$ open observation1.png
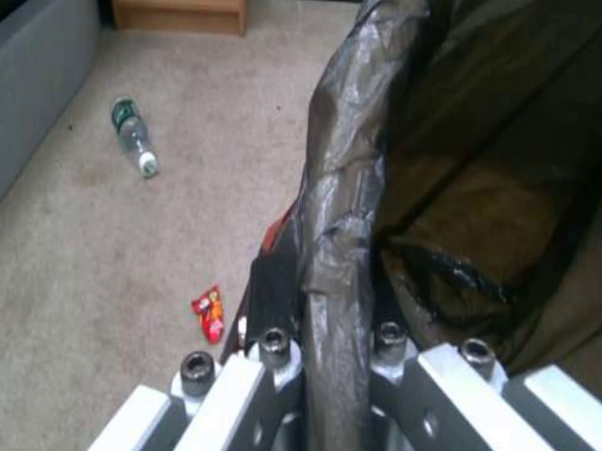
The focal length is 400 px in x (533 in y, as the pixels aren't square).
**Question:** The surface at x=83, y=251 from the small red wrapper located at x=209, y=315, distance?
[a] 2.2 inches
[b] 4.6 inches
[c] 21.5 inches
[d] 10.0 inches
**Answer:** d

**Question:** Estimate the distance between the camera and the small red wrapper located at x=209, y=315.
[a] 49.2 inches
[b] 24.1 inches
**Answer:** b

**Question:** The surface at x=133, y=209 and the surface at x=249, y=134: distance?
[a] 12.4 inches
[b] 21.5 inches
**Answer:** a

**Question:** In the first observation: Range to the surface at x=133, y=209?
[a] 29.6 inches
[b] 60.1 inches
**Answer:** a

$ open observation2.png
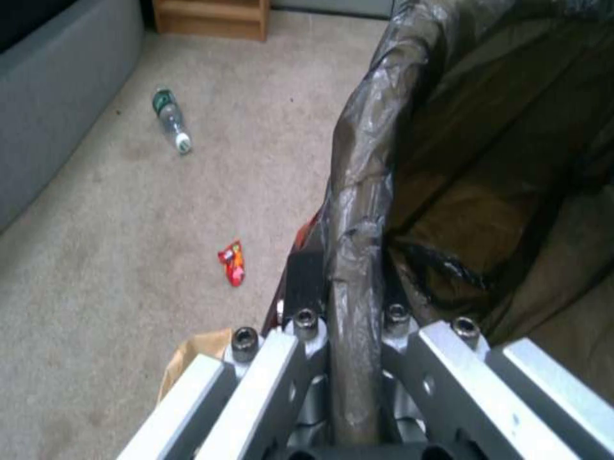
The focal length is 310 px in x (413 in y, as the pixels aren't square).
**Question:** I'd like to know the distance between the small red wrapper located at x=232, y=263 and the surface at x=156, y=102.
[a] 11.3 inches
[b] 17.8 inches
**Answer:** b

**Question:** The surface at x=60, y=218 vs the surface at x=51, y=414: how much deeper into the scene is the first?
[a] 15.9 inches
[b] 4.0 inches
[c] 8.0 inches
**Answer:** c

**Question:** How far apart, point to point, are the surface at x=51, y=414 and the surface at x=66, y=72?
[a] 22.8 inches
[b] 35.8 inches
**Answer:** a

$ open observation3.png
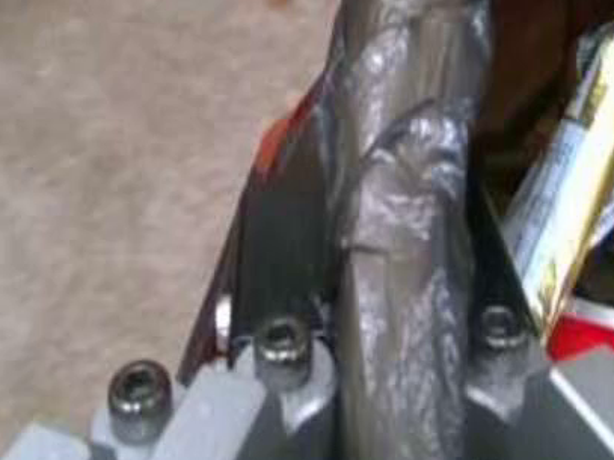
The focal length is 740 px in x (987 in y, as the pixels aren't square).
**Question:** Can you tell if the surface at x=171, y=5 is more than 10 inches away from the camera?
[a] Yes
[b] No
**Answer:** a

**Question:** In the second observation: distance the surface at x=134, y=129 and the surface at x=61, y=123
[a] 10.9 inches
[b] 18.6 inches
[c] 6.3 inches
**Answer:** c

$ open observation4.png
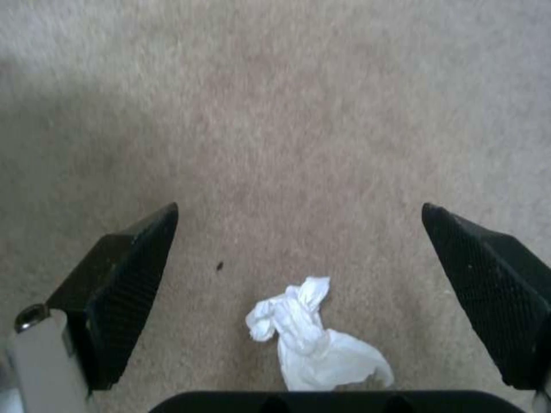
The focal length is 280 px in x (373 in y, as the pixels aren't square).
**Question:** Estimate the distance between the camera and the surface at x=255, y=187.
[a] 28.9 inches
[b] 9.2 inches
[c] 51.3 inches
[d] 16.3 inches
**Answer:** b

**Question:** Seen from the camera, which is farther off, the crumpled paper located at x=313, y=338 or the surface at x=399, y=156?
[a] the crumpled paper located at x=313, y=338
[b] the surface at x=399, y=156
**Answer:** b

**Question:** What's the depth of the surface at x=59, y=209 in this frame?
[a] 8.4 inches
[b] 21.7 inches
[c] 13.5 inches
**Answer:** a

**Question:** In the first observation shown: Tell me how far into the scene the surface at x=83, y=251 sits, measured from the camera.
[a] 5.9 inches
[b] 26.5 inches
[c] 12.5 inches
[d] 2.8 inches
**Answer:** b

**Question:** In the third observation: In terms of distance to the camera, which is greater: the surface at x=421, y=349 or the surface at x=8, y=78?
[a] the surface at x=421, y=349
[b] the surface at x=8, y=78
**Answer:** b

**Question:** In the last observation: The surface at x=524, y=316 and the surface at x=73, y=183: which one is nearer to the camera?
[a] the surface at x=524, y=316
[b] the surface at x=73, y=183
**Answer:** a

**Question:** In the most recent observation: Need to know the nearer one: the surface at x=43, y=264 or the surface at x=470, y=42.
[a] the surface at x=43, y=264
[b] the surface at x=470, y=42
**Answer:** a

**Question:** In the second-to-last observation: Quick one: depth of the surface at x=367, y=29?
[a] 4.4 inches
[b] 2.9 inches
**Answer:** a

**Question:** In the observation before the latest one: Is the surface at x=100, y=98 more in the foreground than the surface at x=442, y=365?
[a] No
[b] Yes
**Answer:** a

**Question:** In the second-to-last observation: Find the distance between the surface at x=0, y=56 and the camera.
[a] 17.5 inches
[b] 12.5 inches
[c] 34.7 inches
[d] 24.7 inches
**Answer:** d

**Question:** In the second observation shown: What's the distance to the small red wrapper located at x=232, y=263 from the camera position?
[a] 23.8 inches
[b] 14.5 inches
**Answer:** a

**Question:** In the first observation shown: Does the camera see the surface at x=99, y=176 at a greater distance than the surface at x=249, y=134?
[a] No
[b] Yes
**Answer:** a

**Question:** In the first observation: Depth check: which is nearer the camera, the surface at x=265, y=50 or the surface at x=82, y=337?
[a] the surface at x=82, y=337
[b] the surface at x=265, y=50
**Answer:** a

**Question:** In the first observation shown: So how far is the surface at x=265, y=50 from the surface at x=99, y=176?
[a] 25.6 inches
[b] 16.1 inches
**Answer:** a

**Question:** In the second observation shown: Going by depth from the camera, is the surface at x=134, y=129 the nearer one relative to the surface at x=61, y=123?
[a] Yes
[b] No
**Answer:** b

